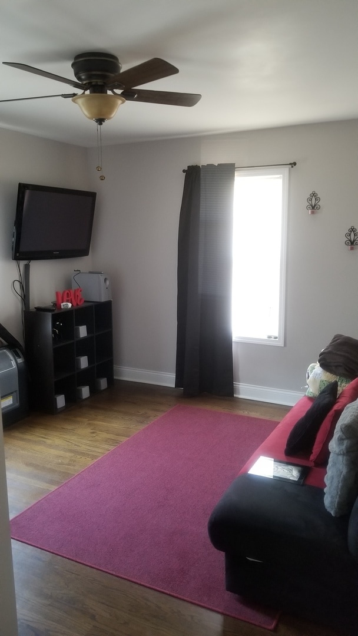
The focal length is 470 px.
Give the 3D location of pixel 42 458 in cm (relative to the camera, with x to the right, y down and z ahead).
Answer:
(-99, 102, 338)

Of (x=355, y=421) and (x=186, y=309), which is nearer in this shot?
(x=355, y=421)

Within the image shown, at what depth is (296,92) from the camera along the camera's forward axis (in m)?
3.08

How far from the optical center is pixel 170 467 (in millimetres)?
3242

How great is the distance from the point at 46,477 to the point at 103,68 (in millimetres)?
2523

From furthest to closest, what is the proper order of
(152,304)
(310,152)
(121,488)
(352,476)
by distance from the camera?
1. (152,304)
2. (310,152)
3. (121,488)
4. (352,476)

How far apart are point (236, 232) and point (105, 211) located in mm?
1523

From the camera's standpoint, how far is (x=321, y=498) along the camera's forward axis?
201 centimetres

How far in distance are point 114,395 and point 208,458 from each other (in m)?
1.65

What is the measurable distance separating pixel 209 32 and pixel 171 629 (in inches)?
104

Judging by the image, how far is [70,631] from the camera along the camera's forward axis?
1900mm

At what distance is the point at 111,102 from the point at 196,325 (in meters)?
2.59

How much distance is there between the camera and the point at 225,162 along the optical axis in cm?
441

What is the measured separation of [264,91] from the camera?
120 inches

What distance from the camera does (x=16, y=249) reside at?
4.05 meters

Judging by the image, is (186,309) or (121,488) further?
(186,309)

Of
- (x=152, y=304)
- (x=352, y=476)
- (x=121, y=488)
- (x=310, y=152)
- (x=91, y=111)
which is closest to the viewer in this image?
(x=352, y=476)

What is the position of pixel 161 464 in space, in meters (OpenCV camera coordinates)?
(-0.12, 1.04, 3.29)

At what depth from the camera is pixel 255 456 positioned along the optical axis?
248 centimetres

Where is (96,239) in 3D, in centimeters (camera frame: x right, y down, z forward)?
(-92, -87, 517)

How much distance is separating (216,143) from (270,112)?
887 mm

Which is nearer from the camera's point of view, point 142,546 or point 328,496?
point 328,496

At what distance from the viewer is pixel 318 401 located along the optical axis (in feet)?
8.02
